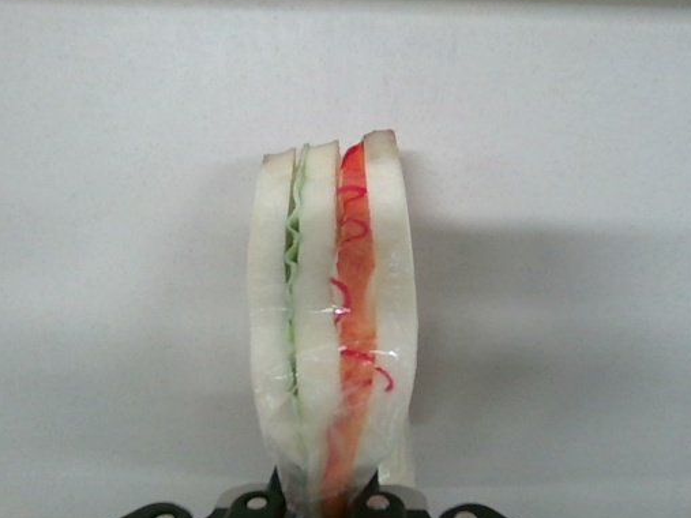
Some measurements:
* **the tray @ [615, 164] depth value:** 21 cm
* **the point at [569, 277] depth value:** 22 cm
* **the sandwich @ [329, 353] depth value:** 14 cm
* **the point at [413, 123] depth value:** 21 cm
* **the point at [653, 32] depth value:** 20 cm
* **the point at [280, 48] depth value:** 21 cm
